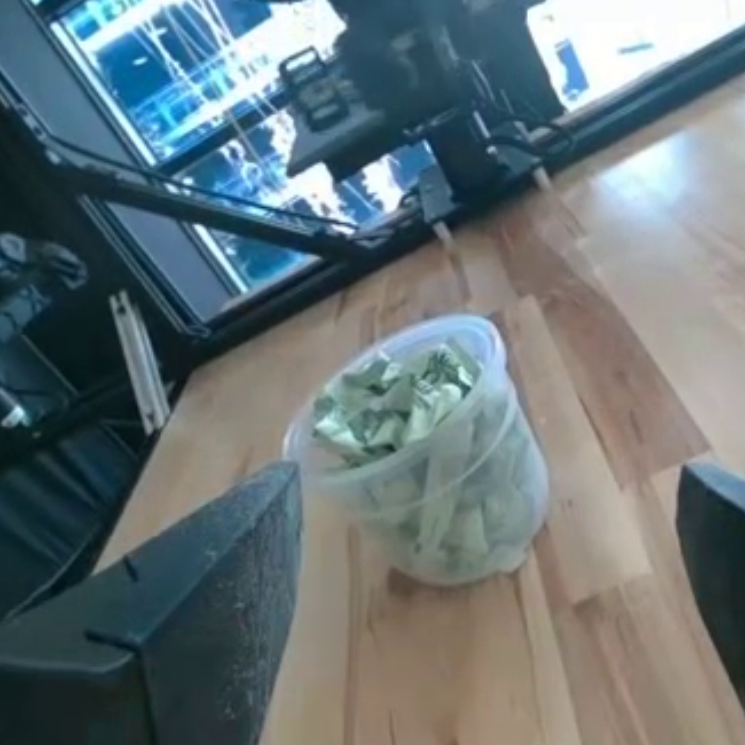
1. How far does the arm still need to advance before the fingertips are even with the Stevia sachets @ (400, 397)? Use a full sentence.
The forward offset of the Stevia sachets @ (400, 397) from the gripper's fingertips along the gripper's pointing direction is 20 centimetres.
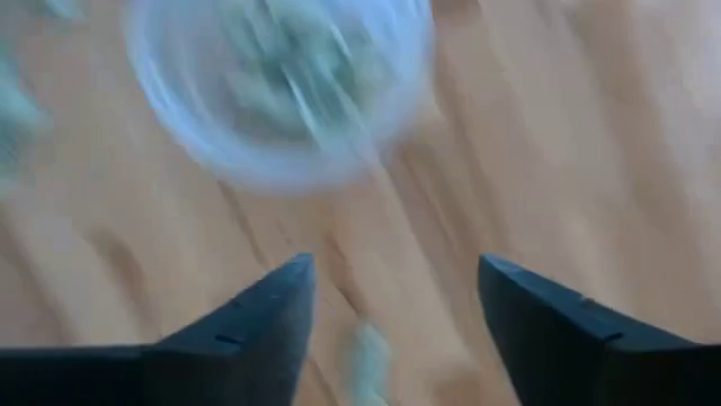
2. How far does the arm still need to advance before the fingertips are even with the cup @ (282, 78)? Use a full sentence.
The forward offset of the cup @ (282, 78) from the gripper's fingertips along the gripper's pointing direction is 13 centimetres.
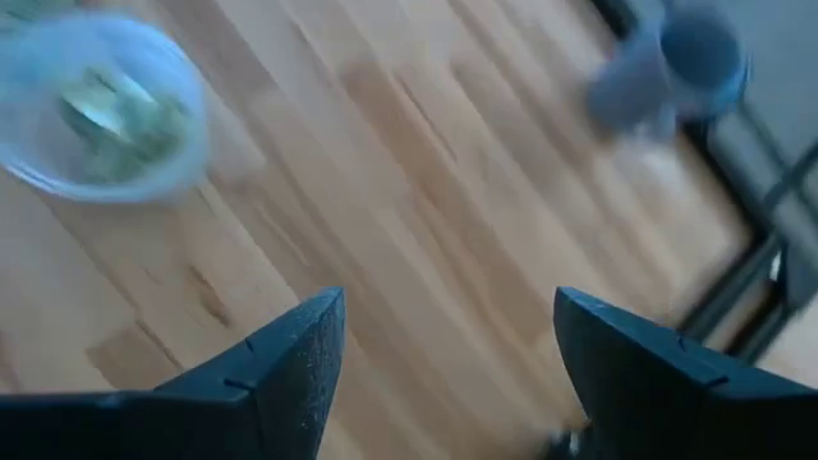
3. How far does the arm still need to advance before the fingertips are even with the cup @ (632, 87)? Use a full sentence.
The forward offset of the cup @ (632, 87) from the gripper's fingertips along the gripper's pointing direction is 28 centimetres.
